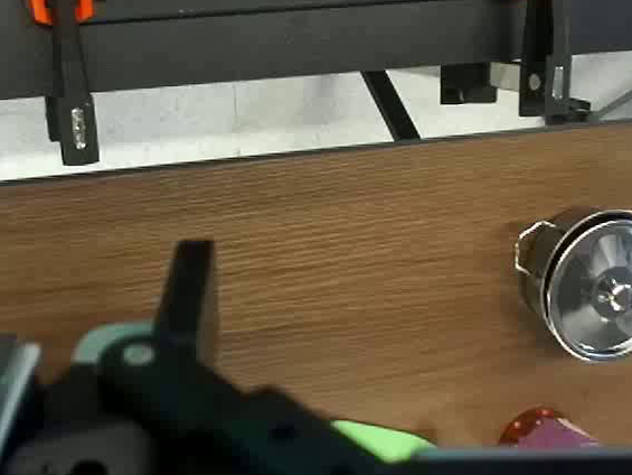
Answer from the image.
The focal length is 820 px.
1. From this vantage point, how far off is the surface at x=311, y=319 in cm? Just the number.
52.3
2. From this vantage point, how far off is the surface at x=530, y=86 in cm? Just the number.
47.4
3. From this vantage point, how far off is the surface at x=229, y=49 in cm? Just the number.
44.8
4. From this vantage point, how far off is the surface at x=439, y=276 in cm? Just the number.
54.2
